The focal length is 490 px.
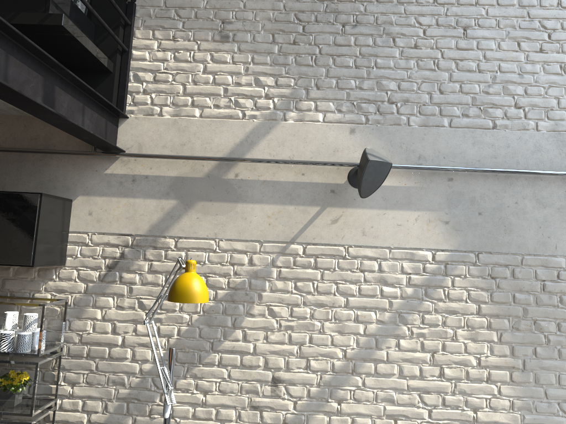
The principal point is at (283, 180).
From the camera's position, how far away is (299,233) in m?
3.09

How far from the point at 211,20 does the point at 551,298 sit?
9.21ft

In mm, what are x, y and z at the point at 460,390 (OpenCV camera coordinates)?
(1063, 1260, 2927)

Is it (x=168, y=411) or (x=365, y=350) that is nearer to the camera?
(x=168, y=411)

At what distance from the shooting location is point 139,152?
320 centimetres

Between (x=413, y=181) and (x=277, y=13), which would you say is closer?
(x=413, y=181)

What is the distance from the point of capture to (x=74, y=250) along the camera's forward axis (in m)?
3.12

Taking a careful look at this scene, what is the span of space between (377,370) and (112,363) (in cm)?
163

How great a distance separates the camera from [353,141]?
10.4ft

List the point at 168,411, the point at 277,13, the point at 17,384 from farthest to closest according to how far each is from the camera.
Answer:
1. the point at 277,13
2. the point at 17,384
3. the point at 168,411

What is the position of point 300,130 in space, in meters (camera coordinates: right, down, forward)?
(0.12, -0.32, 3.19)

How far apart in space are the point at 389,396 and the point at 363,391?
6.0 inches

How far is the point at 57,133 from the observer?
3.24 m

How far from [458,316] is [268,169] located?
148 cm

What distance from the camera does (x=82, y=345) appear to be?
305cm

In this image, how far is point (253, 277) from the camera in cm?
307

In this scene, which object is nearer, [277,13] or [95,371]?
[95,371]

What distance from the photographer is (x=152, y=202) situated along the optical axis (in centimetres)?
315

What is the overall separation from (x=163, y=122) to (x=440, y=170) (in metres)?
1.83

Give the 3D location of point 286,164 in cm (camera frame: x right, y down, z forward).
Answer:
(2, -10, 316)

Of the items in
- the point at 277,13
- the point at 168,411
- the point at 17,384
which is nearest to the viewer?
the point at 168,411

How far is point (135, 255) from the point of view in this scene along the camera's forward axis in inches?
122

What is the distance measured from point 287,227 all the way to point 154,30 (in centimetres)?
162
